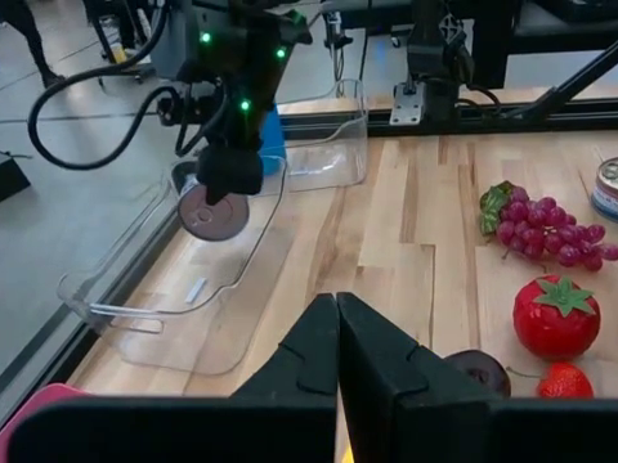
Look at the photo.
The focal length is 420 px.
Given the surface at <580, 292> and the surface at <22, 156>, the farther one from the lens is the surface at <22, 156>.
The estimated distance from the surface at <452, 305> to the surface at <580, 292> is 11.5 cm.
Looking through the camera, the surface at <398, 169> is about 65.0 cm away.
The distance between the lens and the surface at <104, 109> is 364.7 cm.
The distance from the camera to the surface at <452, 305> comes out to 42.8 cm.
